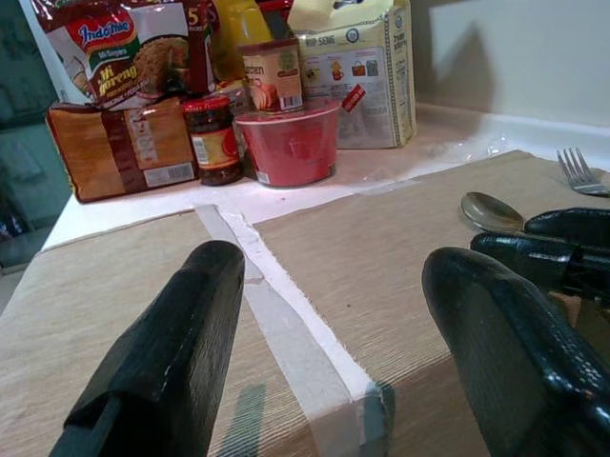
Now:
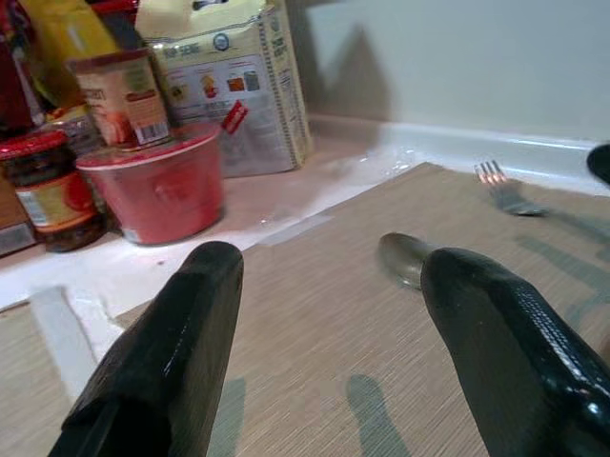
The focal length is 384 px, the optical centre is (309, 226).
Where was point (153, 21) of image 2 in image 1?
[302, 17]
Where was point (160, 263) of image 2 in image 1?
[283, 199]
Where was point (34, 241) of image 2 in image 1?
[194, 177]
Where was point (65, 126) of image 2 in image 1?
[227, 94]
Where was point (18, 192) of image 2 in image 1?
[193, 137]
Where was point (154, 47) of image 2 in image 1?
[299, 37]
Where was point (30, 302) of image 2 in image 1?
[195, 210]
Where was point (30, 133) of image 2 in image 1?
[206, 97]
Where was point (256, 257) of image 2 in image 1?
[356, 201]
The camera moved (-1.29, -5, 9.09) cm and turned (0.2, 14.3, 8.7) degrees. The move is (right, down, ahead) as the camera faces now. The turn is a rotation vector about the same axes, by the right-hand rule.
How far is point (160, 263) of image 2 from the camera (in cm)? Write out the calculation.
Same point in image 1: (283, 199)
Lens distortion: small
Without the rotation = (283, 199) rotated by (-0.2, -14.3, -8.7) degrees = (179, 211)
Disparity in y = 211 - 263 = -52 px
Pixels from centre = 211 - 226 = -15 px
Depth = (focal length · move down - pixels from centre · move ahead) / disparity = (384 · (-5) - (-15) · 9.09) / (-52) = (-1920 - (-136.35)) / (-52) = -1783.65 / (-52) = 34.3 cm
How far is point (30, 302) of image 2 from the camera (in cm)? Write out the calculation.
Same point in image 1: (195, 210)
Lens distortion: small
Without the rotation = (195, 210) rotated by (-0.2, -14.3, -8.7) degrees = (79, 237)
Disparity in y = 237 - 302 = -65 px
Pixels from centre = 237 - 226 = 11 px
Depth = (focal length · move down - pixels from centre · move ahead) / disparity = (384 · (-5) - 11 · 9.09) / (-65) = (-1920 - 99.99) / (-65) = -2019.99 / (-65) = 31.1 cm
